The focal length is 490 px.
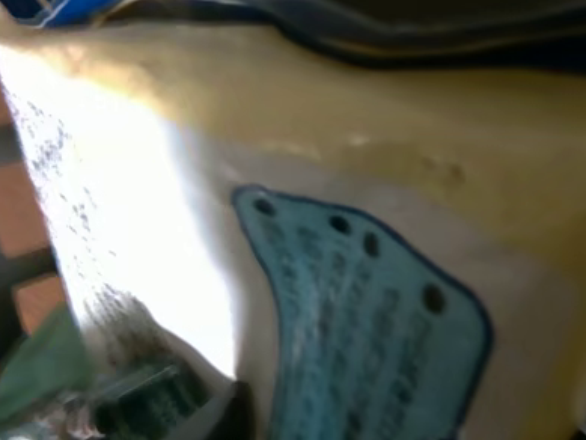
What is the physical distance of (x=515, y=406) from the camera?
6.0 centimetres

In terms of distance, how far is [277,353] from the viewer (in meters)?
0.079

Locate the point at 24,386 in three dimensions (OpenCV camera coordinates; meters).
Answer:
(-0.074, 0.047, 0.149)

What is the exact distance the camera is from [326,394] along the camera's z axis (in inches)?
2.82

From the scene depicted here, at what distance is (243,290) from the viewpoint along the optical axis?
0.269 ft

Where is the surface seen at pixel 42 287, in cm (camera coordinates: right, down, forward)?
(-7.3, 2.0, 15.7)

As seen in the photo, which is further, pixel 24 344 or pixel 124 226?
pixel 24 344

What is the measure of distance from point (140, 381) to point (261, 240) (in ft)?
0.160

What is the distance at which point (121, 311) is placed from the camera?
0.362ft

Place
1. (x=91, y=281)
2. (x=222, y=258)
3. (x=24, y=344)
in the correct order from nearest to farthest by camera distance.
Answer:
(x=222, y=258) < (x=91, y=281) < (x=24, y=344)

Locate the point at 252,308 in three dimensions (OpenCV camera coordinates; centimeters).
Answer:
(-0.6, 1.4, 8.1)

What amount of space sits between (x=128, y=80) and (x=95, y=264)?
0.045m

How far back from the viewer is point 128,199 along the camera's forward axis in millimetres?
94

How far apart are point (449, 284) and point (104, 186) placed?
0.222ft

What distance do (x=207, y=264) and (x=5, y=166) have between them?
79mm

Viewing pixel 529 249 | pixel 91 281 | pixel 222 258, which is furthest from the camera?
pixel 91 281

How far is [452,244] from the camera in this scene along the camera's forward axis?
0.194ft

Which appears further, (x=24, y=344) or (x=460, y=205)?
(x=24, y=344)

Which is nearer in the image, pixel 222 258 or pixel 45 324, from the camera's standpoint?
pixel 222 258

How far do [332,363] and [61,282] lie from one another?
117 millimetres

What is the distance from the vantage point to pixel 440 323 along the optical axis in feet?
0.198

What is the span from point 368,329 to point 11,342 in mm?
131

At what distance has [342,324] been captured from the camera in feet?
0.223
